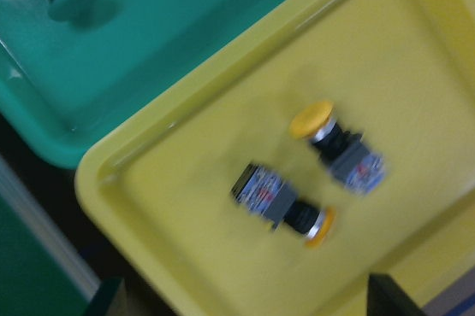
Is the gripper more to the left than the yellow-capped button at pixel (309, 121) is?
yes
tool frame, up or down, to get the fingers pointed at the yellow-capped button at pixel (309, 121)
up
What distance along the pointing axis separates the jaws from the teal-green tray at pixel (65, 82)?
14.8 centimeters
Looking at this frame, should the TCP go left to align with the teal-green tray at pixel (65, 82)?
yes
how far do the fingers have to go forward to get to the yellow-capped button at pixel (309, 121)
15.3 centimeters
